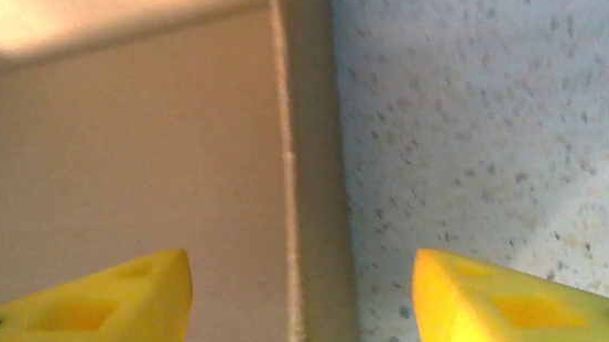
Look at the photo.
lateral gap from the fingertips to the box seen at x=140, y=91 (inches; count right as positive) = -3.1
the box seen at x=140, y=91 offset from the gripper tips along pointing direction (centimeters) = 12.5
